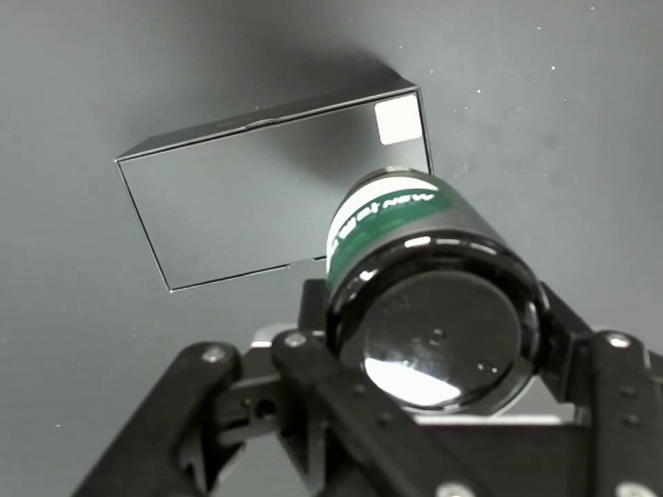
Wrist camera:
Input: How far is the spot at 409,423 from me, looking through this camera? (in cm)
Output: About 8.6 cm
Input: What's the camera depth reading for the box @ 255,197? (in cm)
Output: About 33.6 cm
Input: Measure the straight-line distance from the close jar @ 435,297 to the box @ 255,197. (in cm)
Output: About 21.9 cm
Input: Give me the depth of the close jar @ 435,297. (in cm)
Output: About 13.7 cm
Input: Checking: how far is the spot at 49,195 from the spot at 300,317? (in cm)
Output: About 36.0 cm
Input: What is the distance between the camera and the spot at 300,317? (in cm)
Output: About 13.9 cm
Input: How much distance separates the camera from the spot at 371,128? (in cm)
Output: About 32.0 cm
